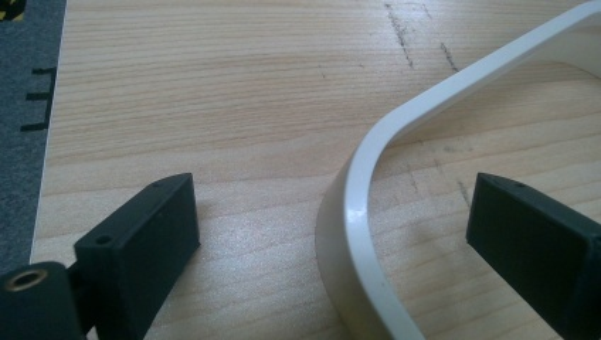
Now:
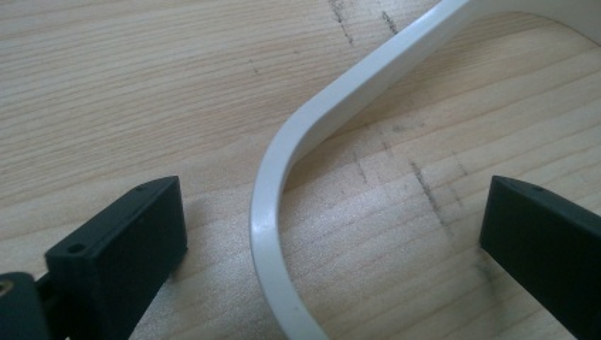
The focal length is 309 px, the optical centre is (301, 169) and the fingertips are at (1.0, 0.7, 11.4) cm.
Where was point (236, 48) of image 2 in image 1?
[306, 53]
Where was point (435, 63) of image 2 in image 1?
[485, 96]
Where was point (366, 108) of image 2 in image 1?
[421, 126]
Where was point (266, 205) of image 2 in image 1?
[360, 191]
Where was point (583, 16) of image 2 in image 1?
out of view
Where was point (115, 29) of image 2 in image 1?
[197, 17]
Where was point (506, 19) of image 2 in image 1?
[551, 67]
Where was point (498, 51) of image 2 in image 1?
[542, 95]
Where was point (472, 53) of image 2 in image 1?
[519, 92]
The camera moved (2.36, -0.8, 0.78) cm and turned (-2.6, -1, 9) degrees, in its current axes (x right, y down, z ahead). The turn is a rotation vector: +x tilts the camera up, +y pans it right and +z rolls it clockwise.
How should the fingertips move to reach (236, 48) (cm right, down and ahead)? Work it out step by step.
In image 1: (306, 53)
Lens distortion: small
Corrected for the turn = (306, 53) rotated by (2.6, 1, -9) degrees = (292, 37)
Disparity in x = 292 - 236 = 56 px
Pixels from centre = 292 - 301 = -9 px
Depth = (focal length × move right - pixels from centre × move ahead) / disparity = (309 × 2.36 - (-9) × 0.78) / 56 = (729.24 - (-7.02)) / 56 = 736.26 / 56 = 13.1 cm
Right of the camera = (x - centre x) × depth / focal length = (236 - 301) × 13.1 / 309 = -2.8 cm
Down from the camera = (y - centre y) × depth / focal length = (48 - 169) × 13.1 / 309 = -5.1 cm
Offset = (right, down, depth) - fingertips = (-2.8, -5.1, 13.1) - (1.0, 0.7, 11.4) = (-3.8, -5.8, 1.7) cm
Between the fingers? no
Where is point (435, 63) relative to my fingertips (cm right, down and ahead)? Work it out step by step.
In image 1: (485, 96)
Lens distortion: small
Corrected for the turn = (485, 96) rotated by (2.6, 1, -9) degrees = (480, 51)
Disparity in x = 480 - 435 = 45 px
Pixels from centre = 480 - 301 = 179 px
Depth = (focal length × move right - pixels from centre × move ahead) / disparity = (309 × 2.36 - 179 × 0.78) / 45 = (729.24 - 139.62) / 45 = 589.62 / 45 = 13.1 cm
Right of the camera ≈ 5.8 cm
Down from the camera ≈ -4.6 cm
Offset = (right, down, depth) - fingertips = (5.8, -4.6, 13.1) - (1.0, 0.7, 11.4) = (4.8, -5.3, 1.7) cm
Between the fingers? no
